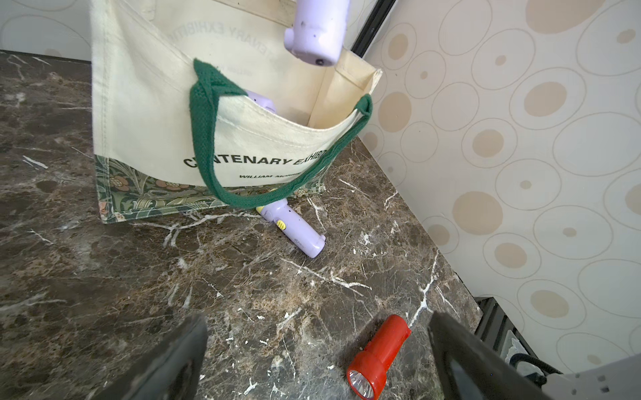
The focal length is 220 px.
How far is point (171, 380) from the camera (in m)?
0.074
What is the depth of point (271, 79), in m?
0.376
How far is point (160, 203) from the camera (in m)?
0.300
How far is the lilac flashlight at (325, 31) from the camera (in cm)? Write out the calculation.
True span ≈ 3.7 cm
Endpoints: (291, 27), (345, 34)
Span in the image = √((345 − 291)² + (34 − 27)²) = 54 px
Distance = focal length × true span / span in the image = 220 × 3.7 / 54 = 15.1 cm
